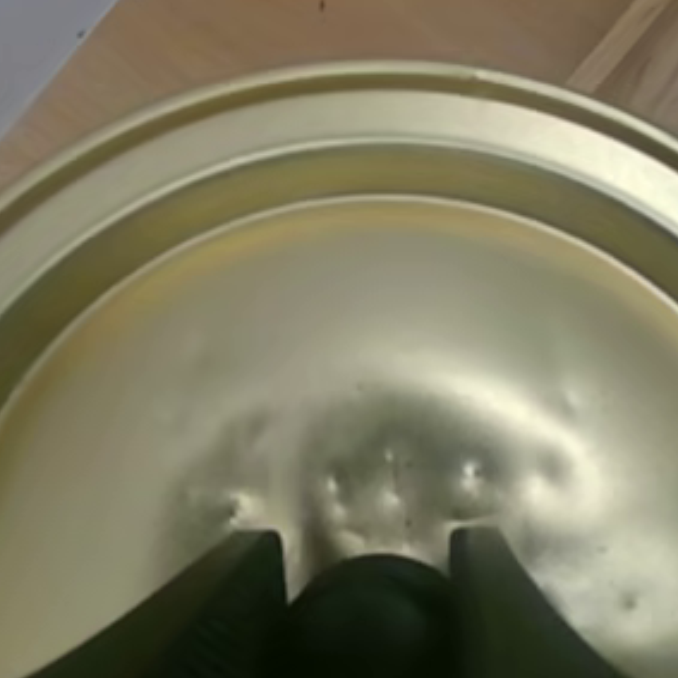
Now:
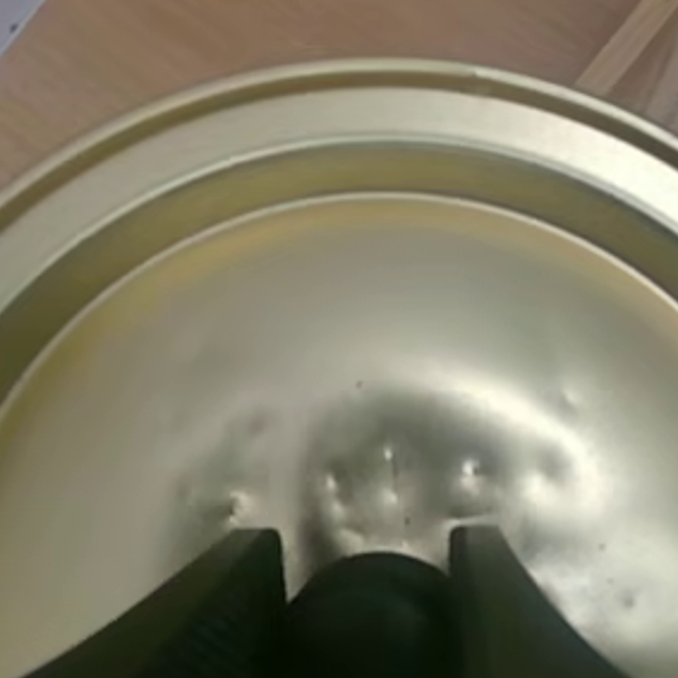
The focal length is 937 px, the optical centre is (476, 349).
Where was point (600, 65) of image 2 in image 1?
[582, 74]
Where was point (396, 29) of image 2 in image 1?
[410, 41]
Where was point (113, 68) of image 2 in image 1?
[165, 70]
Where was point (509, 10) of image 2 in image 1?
[508, 26]
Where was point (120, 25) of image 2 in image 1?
[173, 33]
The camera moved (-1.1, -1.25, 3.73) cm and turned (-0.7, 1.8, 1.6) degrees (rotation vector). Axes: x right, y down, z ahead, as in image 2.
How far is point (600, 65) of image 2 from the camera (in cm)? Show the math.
Match in image 1: (582, 74)
Lens distortion: small
Without the rotation = (582, 74) rotated by (0.7, -1.8, -1.6) degrees = (545, 60)
Disparity in x = 545 - 600 = -55 px
Pixels from centre = 545 - 476 = 69 px
Depth = (focal length * move right - pixels from centre * move ahead) / disparity = (937 * (-1.1) - 69 * 3.73) / (-55) = (-1030.7 - 257.37) / (-55) = -1288.07 / (-55) = 23.4 cm
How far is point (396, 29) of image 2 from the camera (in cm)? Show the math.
Match in image 1: (410, 41)
Lens distortion: small
Without the rotation = (410, 41) rotated by (0.7, -1.8, -1.6) degrees = (371, 30)
Disparity in x = 371 - 396 = -25 px
Pixels from centre = 371 - 476 = -105 px
Depth = (focal length * move right - pixels from centre * move ahead) / disparity = (937 * (-1.1) - (-105) * 3.73) / (-25) = (-1030.7 - (-391.65)) / (-25) = -639.05 / (-25) = 25.6 cm
